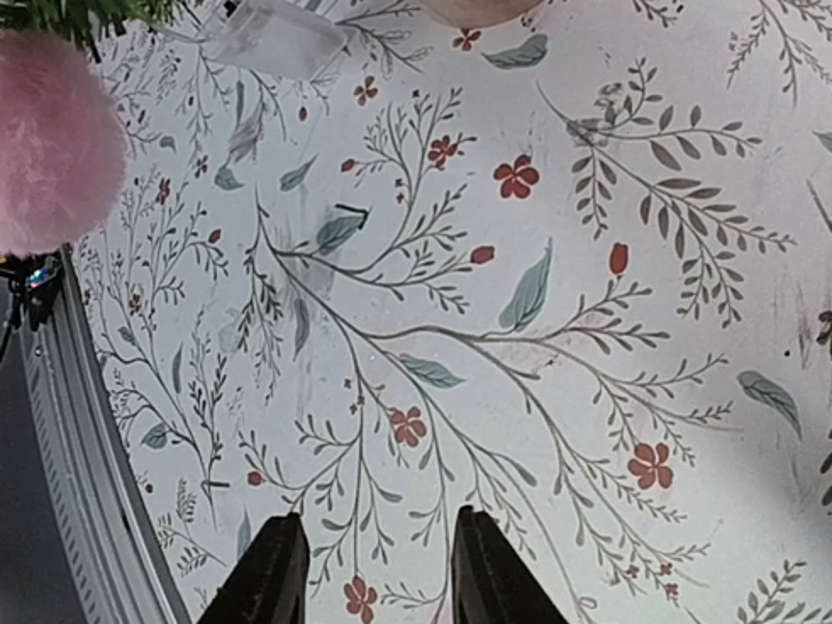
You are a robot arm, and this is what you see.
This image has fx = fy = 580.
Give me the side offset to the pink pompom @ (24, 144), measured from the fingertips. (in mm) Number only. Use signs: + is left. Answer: 72
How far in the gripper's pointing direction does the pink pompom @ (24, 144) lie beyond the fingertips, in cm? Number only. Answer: 4.1
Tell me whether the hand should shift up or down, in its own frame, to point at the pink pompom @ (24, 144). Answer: up
